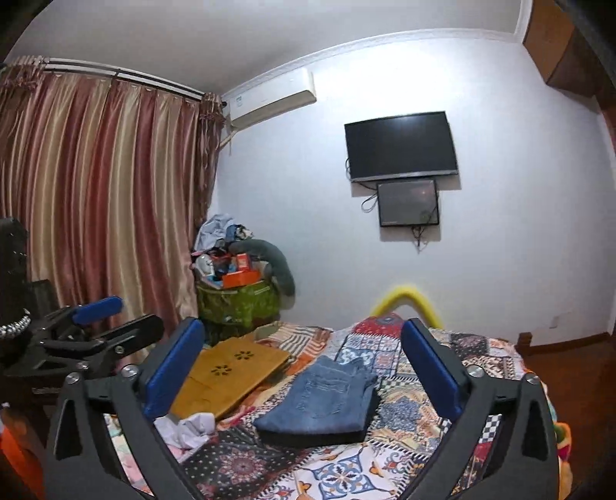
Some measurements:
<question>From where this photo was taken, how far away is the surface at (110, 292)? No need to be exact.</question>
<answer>4 ft</answer>
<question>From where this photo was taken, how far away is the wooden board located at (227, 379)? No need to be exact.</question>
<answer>2 ft</answer>
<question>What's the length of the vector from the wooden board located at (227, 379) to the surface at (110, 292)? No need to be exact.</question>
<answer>4 ft</answer>
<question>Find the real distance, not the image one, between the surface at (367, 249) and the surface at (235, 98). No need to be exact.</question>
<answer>6 ft</answer>
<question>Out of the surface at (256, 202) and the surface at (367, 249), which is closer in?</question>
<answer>the surface at (367, 249)</answer>
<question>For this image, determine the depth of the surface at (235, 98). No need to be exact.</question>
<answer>6 ft</answer>
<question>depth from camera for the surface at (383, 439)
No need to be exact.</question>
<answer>1 ft</answer>
